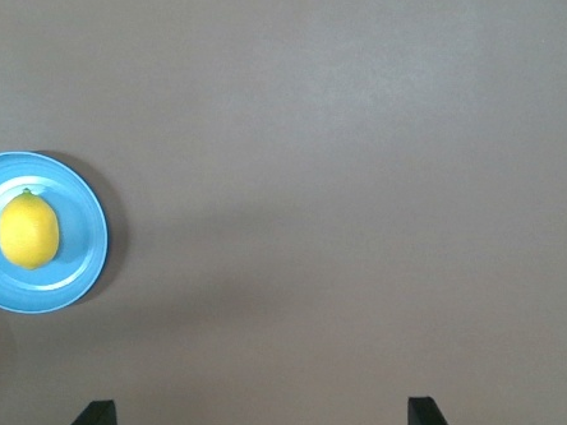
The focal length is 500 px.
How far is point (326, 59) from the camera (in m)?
0.58
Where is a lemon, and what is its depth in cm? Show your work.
Location: (28, 222)
Edges: (5, 208), (52, 256)
Size in the image = sqrt((52 - 5)^2 + (256 - 208)^2) = 67 px
True size: about 7.5 cm
Depth = focal length * true size / size in the image = 500 * 7.5 / 67 = 56.0 cm
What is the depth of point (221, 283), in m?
0.63
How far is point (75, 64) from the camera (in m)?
0.58
